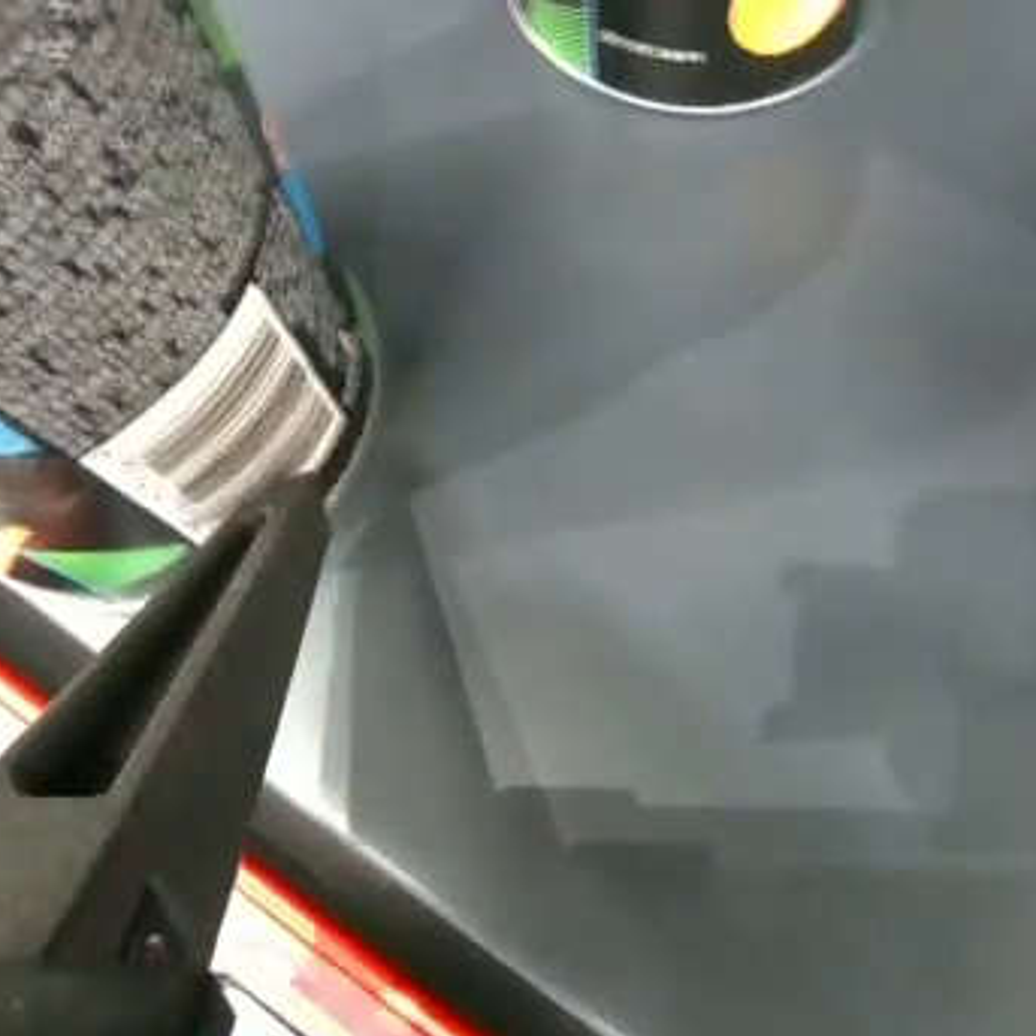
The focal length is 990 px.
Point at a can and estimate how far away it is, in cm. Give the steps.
Pixel: (678, 55)
Opposite edges: (545, 57), (853, 57)
Apparent size = 853 − 545 = 308 px
Real size ≈ 5.2 cm
Distance from the camera = focal length × real size ÷ apparent size = 990 × 5.2 ÷ 308 = 16.7 cm
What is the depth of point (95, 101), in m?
0.079
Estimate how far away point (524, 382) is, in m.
0.148
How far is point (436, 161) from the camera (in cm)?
16.1
